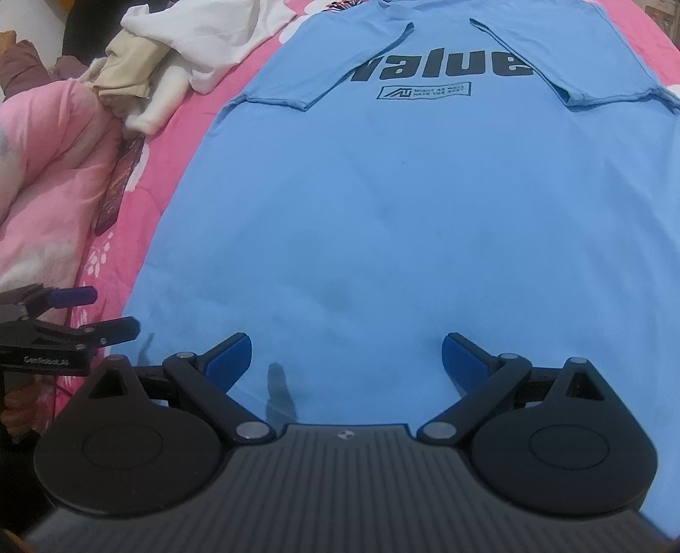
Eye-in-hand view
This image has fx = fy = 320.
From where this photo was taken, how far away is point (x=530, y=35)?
approximately 214 mm
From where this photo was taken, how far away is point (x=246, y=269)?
approximately 221 mm
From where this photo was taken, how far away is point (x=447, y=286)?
approximately 163 mm
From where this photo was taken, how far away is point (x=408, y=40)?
approximately 277 mm
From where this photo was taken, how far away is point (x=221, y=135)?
approximately 311 mm
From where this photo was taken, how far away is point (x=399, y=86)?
approximately 246 mm
